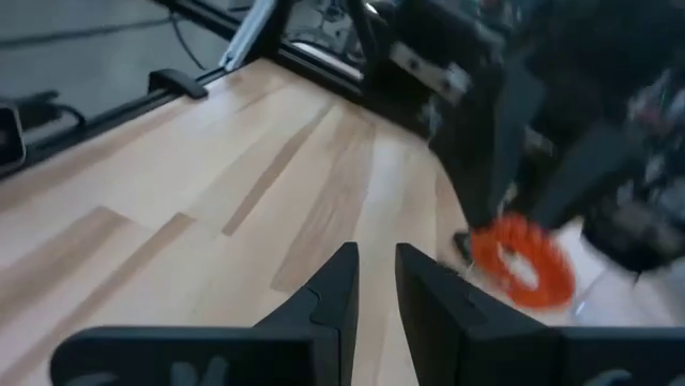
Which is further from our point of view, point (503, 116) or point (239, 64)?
point (239, 64)

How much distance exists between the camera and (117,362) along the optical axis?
0.037 meters

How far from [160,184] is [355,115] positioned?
13.18 inches

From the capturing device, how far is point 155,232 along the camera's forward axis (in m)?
0.239

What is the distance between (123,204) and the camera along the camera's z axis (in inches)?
9.64

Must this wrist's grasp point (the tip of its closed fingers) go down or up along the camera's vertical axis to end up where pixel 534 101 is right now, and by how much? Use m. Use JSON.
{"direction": "up", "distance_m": 0.060}

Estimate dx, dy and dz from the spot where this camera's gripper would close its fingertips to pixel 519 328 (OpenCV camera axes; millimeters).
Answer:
(18, 3, -52)

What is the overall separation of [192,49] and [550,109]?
1.567ft

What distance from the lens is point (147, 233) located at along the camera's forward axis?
23.6cm

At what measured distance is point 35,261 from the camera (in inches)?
7.62

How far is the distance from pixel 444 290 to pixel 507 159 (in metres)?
0.083

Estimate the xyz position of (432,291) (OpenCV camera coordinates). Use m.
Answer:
(0.018, 0.020, 0.074)

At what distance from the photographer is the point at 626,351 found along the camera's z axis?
37 millimetres

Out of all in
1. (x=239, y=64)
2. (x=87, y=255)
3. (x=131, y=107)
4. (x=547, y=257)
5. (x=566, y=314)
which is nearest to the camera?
(x=547, y=257)

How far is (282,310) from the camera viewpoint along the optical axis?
6.5 cm

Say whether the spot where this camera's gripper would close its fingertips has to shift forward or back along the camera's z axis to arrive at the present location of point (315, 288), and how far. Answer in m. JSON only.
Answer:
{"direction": "back", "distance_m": 0.036}

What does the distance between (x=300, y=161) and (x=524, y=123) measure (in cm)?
26.5

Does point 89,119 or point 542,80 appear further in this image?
point 89,119

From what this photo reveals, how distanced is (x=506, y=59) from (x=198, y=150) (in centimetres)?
26.8

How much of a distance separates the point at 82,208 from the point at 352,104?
0.415 meters

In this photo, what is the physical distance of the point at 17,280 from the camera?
7.20 inches

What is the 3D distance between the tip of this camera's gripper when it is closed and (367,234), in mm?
222

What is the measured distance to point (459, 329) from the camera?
0.061 meters

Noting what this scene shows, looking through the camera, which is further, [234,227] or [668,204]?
[234,227]

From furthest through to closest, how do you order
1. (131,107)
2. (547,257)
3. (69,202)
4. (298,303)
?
(131,107) → (69,202) → (547,257) → (298,303)

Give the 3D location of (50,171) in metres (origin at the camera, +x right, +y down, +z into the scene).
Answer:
(-0.206, -0.018, 0.241)

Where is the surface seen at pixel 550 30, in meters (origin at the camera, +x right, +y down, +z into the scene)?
(0.099, -0.080, 0.167)
